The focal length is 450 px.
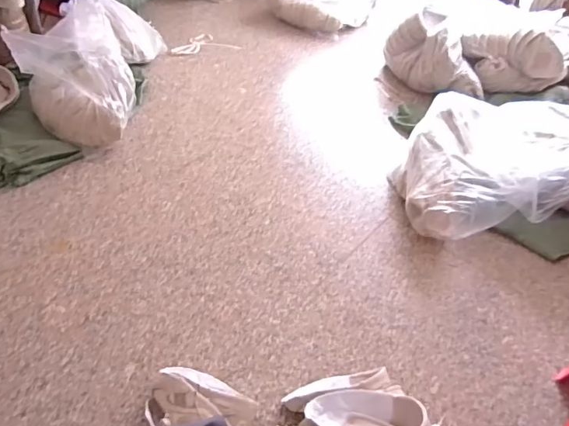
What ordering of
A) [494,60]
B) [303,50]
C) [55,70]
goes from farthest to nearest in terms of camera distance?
1. [303,50]
2. [494,60]
3. [55,70]

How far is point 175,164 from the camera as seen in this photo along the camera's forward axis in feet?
4.67

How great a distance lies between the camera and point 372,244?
1264 mm

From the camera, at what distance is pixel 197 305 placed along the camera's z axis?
1.09m

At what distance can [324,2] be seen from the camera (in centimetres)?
204.5

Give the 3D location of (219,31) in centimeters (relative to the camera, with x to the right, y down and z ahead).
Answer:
(-29.8, -83.5, 206.3)

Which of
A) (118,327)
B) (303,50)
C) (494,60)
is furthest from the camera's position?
(303,50)

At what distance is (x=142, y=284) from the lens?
1.11 meters

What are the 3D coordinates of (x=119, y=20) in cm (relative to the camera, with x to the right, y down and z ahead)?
(-61.7, -72.0, 167.7)

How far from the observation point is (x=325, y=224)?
1.30 meters

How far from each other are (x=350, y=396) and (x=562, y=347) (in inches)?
23.21

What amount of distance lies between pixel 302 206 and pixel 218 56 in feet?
2.95

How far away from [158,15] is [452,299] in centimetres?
181.1

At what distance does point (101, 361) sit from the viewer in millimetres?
978

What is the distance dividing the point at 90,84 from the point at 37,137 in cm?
22.5

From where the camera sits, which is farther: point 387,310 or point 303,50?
point 303,50

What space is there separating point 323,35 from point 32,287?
1.60 m

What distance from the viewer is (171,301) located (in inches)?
42.85

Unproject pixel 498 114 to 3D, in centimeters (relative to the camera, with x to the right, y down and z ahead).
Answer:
(70.5, -32.5, 148.4)

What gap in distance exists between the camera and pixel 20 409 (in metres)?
0.90

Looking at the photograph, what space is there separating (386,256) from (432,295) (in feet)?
0.51

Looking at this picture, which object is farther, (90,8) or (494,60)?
(494,60)

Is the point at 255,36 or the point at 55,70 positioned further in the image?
the point at 255,36
